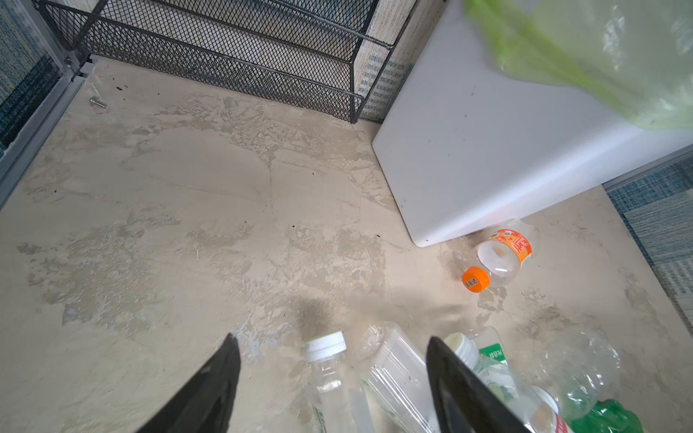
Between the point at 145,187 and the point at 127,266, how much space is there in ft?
0.294

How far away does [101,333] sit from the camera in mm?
225

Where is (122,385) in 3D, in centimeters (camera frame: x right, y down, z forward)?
(-18.6, 14.7, 21.5)

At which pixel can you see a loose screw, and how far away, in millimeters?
[96, 102], 319 millimeters

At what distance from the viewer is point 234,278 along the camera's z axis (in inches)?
10.97

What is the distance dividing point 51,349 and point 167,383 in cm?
10.0

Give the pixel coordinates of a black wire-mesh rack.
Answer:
(232, 49)

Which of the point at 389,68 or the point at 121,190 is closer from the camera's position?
the point at 121,190

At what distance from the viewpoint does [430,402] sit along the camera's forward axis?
0.230m

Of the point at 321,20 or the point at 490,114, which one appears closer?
the point at 490,114

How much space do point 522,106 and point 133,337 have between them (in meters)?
0.407

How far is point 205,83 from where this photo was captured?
1.275 ft

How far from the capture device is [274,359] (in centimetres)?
25.6

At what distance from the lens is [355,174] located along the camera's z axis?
399 mm

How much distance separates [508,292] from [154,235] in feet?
1.666

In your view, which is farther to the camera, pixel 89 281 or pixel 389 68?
pixel 389 68

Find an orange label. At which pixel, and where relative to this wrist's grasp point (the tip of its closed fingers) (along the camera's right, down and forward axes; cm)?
[515, 243], offset (27.2, -0.3, 26.4)

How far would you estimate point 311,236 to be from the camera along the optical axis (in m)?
0.329

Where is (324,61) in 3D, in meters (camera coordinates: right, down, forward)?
(-0.013, -0.217, 0.381)

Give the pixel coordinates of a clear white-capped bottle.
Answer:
(329, 378)

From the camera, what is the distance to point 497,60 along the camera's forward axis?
0.220 meters
